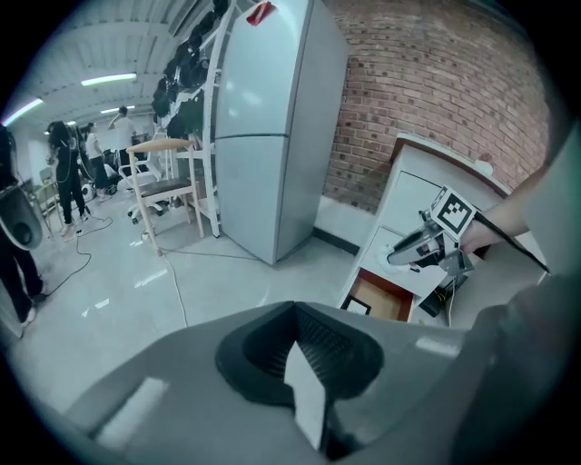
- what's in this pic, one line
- A fisheye wrist view of a workshop-like room with a tall fridge, a brick wall, a white cabinet with an open drawer, and people in the background.
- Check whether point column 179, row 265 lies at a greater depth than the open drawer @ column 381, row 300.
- yes
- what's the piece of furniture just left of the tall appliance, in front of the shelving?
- a wooden chair with a dark seat
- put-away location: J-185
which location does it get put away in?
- J-185
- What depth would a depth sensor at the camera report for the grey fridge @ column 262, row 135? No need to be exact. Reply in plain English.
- It's 479 millimeters away.
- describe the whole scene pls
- A fisheye camera looks over a gripper into a room with a shiny pale floor and strip lights. A tall fridge stands near a brick wall, with a wooden chair to its left and several people further back. On the right, a hand holds a device with a black and white square marker next to a white cabinet with an open drawer.
